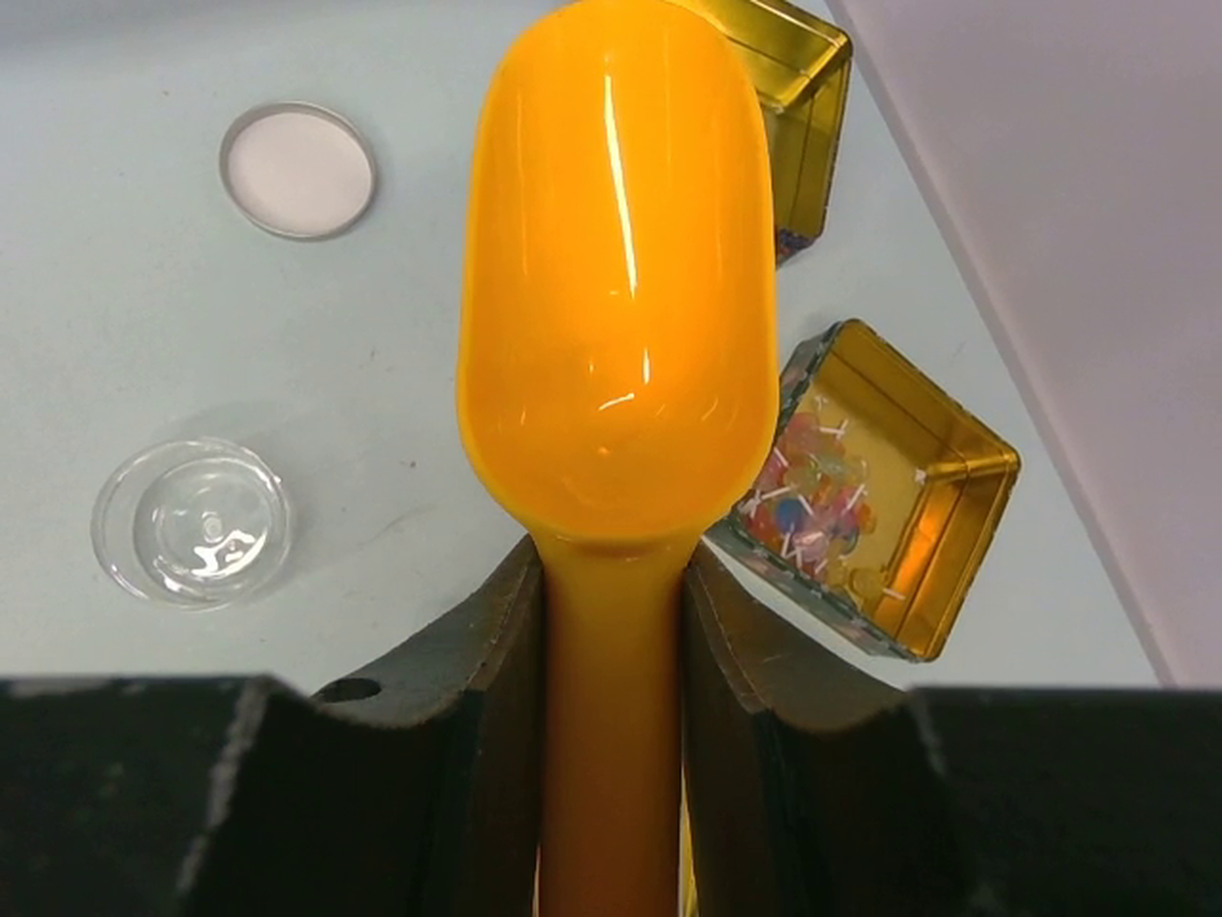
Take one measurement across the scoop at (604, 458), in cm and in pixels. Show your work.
Physical size ≈ 4.9 cm
Edges: (470, 458), (762, 458)
Size in pixels = 762 − 470 = 292 px
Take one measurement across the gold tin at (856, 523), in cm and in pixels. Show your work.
Physical size ≈ 18.0 cm
Edges: (815, 615), (924, 377)
Size in pixels = √((924 − 815)² + (615 − 377)²) = 262 px
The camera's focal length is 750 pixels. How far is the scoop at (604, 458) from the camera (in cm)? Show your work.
Depth = focal length × physical size ÷ size in pixels = 750 × 4.9 ÷ 292 = 12.6 cm
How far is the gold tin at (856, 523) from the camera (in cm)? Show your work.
Depth = focal length × physical size ÷ size in pixels = 750 × 18.0 ÷ 262 = 51.5 cm
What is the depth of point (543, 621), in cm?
11.4
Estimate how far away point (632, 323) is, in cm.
12.4
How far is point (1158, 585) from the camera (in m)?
0.608
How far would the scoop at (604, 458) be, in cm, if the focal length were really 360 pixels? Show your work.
Depth = focal length × physical size ÷ size in pixels = 360 × 4.9 ÷ 292 = 6.0 cm
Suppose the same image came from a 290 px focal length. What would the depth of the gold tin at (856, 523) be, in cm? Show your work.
Depth = focal length × physical size ÷ size in pixels = 290 × 18.0 ÷ 262 = 19.9 cm
